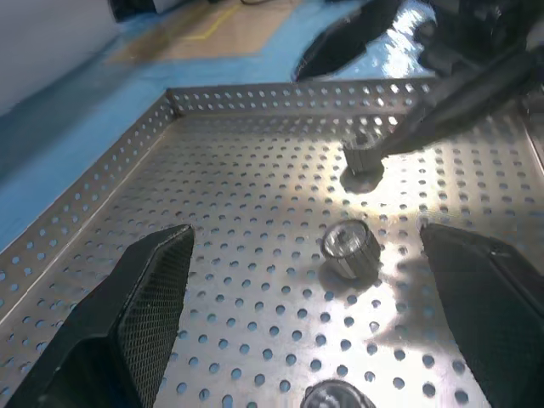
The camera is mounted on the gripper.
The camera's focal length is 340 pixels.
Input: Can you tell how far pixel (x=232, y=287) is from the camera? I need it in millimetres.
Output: 232 millimetres, roughly.
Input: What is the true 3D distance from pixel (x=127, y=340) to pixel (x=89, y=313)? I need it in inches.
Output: 0.3 inches
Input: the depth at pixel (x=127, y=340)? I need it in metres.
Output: It's roughly 0.061 metres from the lens.
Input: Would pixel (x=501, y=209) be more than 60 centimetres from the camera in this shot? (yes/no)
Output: no
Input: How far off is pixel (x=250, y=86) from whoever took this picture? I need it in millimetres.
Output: About 390 millimetres.
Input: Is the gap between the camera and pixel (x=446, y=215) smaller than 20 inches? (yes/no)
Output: yes
